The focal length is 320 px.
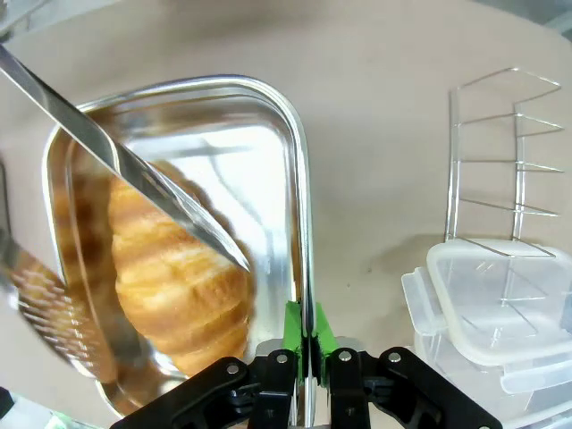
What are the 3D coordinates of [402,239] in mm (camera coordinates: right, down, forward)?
(117, 17, 311)

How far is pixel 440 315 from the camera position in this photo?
20.5cm

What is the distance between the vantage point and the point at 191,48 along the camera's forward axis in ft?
0.947

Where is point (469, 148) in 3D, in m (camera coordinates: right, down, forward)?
(0.189, -0.077, 0.292)

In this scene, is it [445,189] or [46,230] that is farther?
[46,230]

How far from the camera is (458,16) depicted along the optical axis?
0.877ft

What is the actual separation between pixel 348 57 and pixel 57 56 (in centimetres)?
34.9

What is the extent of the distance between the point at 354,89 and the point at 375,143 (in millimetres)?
56

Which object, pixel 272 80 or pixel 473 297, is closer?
pixel 272 80

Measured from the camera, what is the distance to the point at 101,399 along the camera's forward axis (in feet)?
1.214

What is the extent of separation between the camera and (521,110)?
0.280 meters

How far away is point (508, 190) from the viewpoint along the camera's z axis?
29.5 centimetres

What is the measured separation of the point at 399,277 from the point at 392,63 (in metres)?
0.218

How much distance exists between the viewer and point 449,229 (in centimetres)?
30.6

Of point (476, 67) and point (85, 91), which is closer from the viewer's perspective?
point (476, 67)

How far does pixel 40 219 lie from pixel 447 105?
491mm

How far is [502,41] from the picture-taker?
0.268 m
